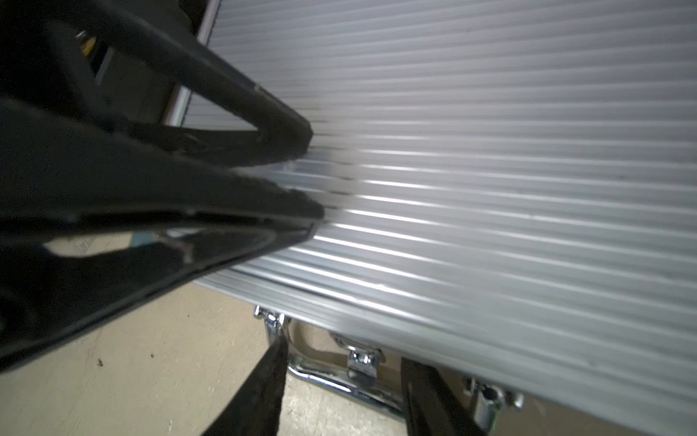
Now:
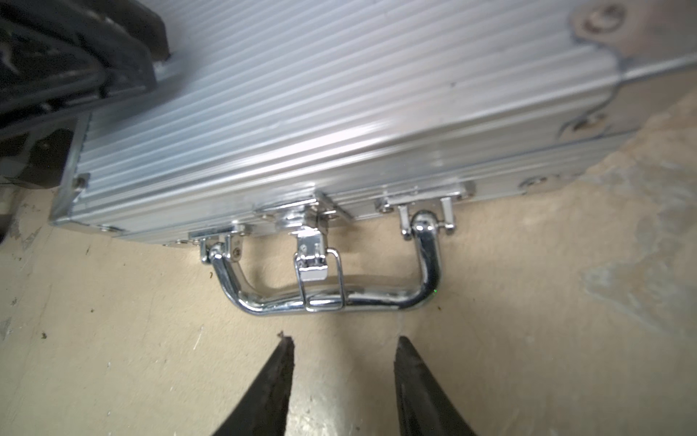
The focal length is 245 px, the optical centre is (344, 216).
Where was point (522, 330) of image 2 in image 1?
out of view
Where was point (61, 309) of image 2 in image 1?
[119, 340]
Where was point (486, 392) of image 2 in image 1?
out of view
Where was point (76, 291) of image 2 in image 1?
[135, 326]
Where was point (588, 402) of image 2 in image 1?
out of view
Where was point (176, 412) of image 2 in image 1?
out of view
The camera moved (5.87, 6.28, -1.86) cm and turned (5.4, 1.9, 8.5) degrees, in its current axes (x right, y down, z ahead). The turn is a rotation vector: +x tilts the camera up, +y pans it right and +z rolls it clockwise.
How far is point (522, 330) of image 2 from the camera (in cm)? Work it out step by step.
Match in image 1: out of view, so can't triangulate
Depth by eye ≈ 9.7 cm
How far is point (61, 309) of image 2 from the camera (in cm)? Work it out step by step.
Match in image 1: (119, 340)
Lens distortion: small, but non-square pixels can throw off triangulation
Depth by eye ≈ 19.0 cm
